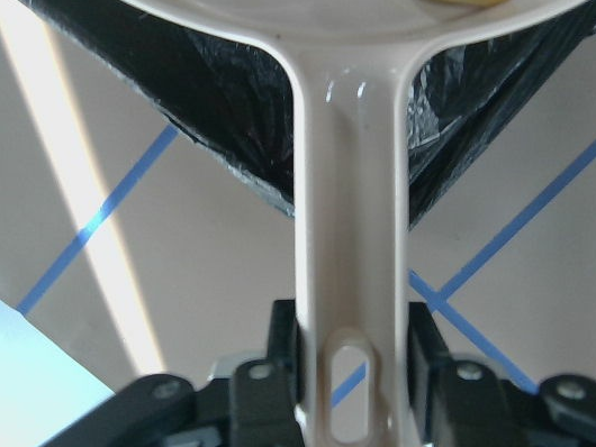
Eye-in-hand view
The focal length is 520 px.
whats closer to the camera the white dustpan seen at <350, 211> or point <455, 117>
A: point <455, 117> B: the white dustpan seen at <350, 211>
Answer: B
whats closer to the camera point <269, 146> or point <342, 169>
A: point <342, 169> B: point <269, 146>
Answer: A
Can you tell how far point <111, 357> is from the camera?
A: 0.776 metres B: 0.426 metres
Answer: B
is point <36, 219> further away than 0.7 metres from cam
A: Yes B: No
Answer: B
Depth estimate for point <183, 263>, please.
A: 0.409 metres B: 0.103 metres C: 0.205 metres
Answer: A
